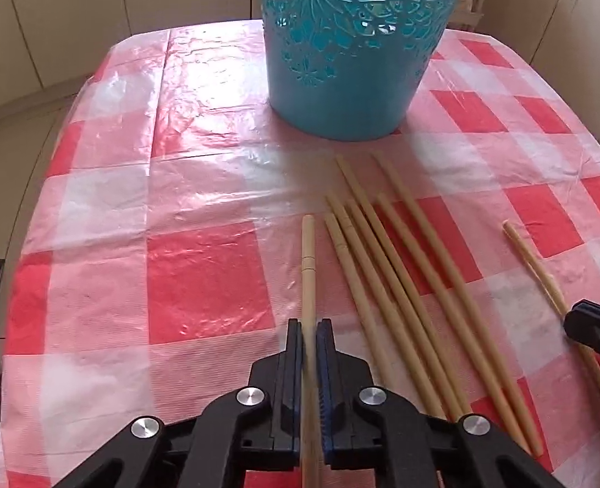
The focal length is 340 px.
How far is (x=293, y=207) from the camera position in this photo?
17.5 cm

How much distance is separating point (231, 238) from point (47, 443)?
13.3cm

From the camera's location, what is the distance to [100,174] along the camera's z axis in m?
0.175

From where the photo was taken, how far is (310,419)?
4.57 inches

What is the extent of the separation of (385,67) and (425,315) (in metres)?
0.128

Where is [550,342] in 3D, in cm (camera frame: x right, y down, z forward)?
(13.6, 5.4, 14.1)

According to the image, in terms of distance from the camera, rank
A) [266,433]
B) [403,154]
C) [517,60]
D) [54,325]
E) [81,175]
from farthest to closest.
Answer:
1. [517,60]
2. [403,154]
3. [81,175]
4. [54,325]
5. [266,433]

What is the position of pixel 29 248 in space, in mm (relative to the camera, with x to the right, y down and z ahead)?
(-150, 2, 144)

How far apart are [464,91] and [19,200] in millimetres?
989

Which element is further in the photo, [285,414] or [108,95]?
[108,95]

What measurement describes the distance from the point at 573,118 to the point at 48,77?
1331 millimetres

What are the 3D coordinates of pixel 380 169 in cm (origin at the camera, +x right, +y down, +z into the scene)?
(4.9, -4.5, 19.7)

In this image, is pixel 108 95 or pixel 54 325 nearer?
pixel 54 325

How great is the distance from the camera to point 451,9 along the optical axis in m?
0.140

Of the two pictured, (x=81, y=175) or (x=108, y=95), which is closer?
(x=81, y=175)

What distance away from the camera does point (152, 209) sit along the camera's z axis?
0.545 ft

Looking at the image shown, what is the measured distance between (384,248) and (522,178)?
0.138 metres

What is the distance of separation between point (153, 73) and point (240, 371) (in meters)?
0.241

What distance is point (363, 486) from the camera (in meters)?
0.105

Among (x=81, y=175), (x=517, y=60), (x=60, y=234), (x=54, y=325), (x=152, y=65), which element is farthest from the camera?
(x=517, y=60)

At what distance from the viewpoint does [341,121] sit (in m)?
0.194

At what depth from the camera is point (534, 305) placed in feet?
0.503

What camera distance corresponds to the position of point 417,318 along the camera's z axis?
0.146m
